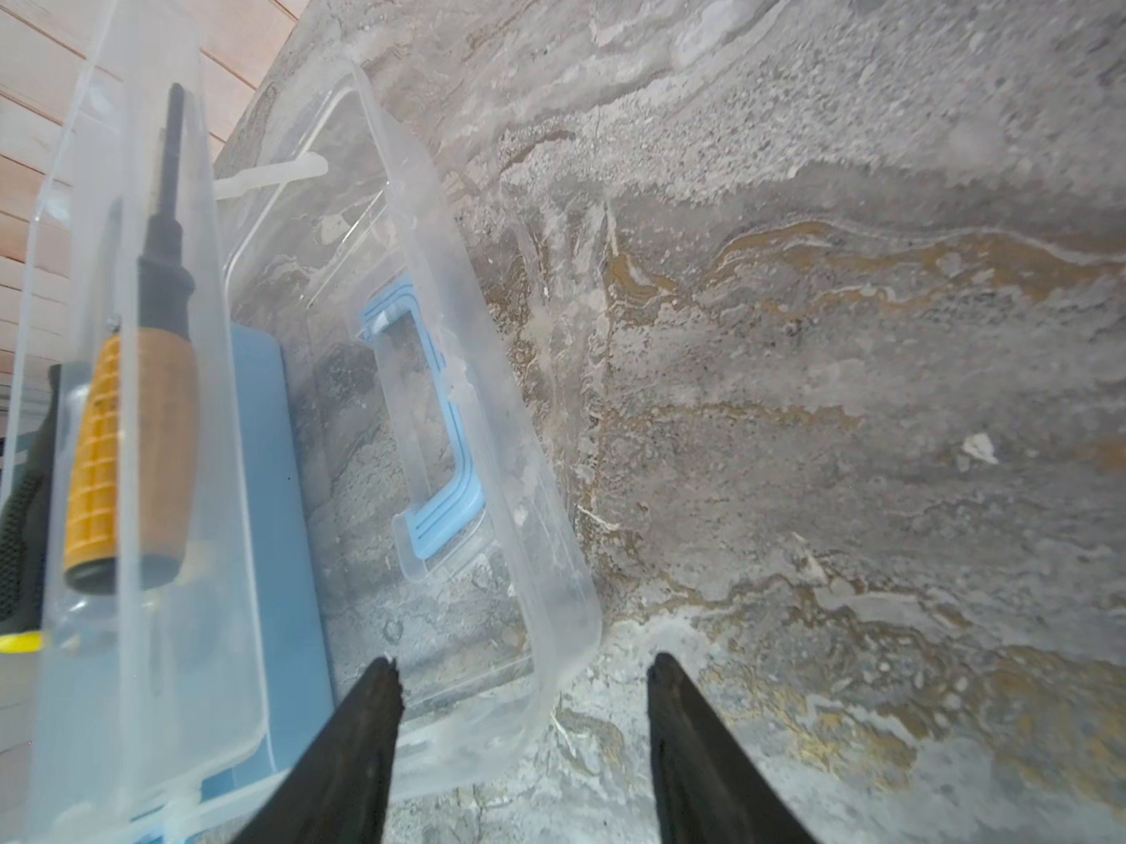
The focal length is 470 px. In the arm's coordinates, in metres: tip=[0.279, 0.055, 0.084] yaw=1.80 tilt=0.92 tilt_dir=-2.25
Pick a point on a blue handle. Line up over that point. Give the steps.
Blue handle: pixel (445, 514)
Where the gripper would land: (654, 620)
Error right in the image ≈ -0.091 m
Error up in the image ≈ 0.033 m
Image right, in the arm's axes = (cos(yaw), sin(yaw)) = (cos(1.80), sin(1.80)) = (-0.227, 0.974)
Image up, in the arm's axes = (-sin(yaw), cos(yaw)) = (-0.974, -0.227)
Move = error right × image right + error up × image up = -0.091 × (-0.227, 0.974) + 0.033 × (-0.974, -0.227) = (-0.011, -0.096) m
Target = tip + move = (0.279, 0.055) + (-0.011, -0.096) = (0.268, -0.041) m
Distance to move = √((-0.011)² + (-0.096)²) = 0.097 m
Already lined up (within 0.02 m)? 0.097 ≥ 0.02, so no
